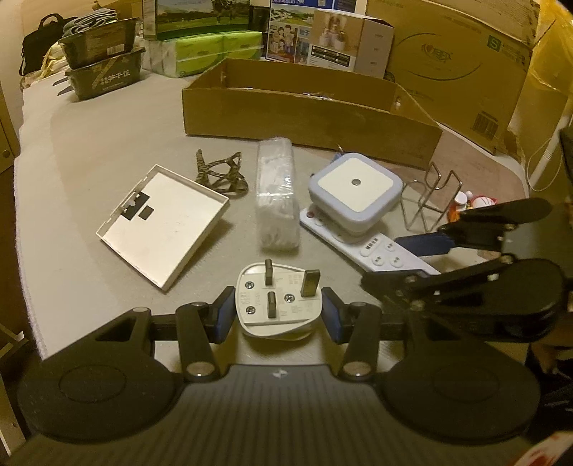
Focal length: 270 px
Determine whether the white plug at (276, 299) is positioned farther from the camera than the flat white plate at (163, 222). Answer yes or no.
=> No.
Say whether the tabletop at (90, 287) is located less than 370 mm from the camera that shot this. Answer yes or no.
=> Yes.
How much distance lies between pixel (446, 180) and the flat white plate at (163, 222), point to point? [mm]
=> 356
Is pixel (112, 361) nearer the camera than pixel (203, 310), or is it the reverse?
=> pixel (112, 361)
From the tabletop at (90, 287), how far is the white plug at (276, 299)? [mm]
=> 151
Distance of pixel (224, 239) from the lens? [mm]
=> 214
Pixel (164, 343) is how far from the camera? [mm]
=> 148
